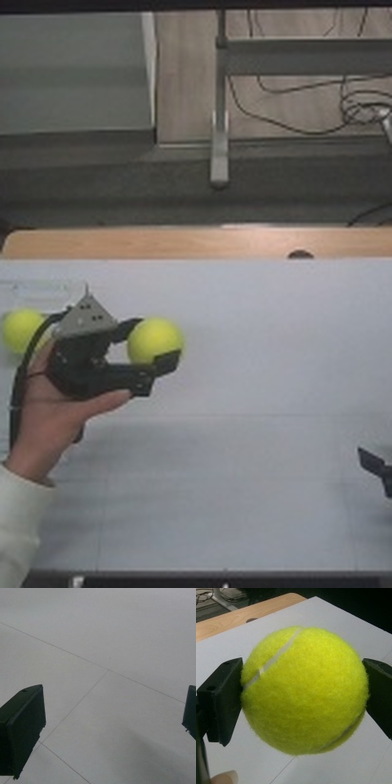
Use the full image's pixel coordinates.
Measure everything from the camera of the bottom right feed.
For the yellow tennis ball at pixel x=304, y=689, is its width over 0.039 m? Answer: yes
What is the depth value of the yellow tennis ball at pixel x=304, y=689? Use a full sentence. Answer: From the viewpoint of this photo, the yellow tennis ball at pixel x=304, y=689 is 0.078 m away.
